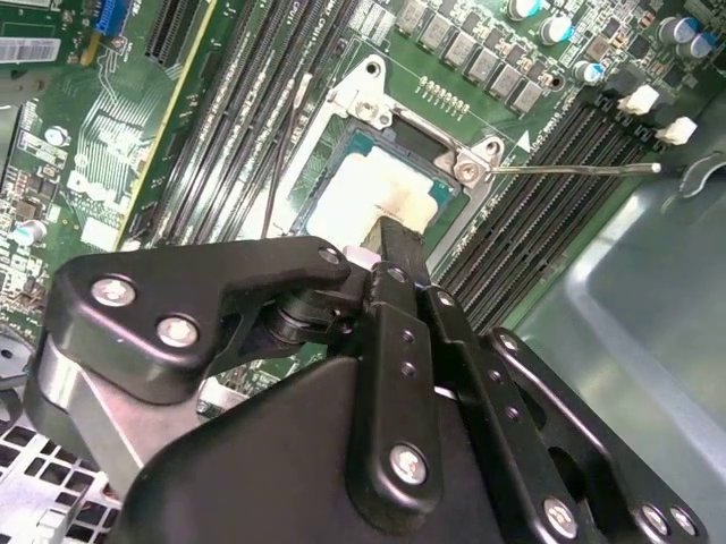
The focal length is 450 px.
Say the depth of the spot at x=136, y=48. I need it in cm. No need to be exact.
roughly 16 centimeters
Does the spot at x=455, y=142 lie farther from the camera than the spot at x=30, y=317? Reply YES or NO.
NO
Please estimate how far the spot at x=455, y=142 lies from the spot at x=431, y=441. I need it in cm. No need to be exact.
roughly 14 centimeters
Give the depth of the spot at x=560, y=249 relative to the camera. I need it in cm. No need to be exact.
roughly 20 centimeters
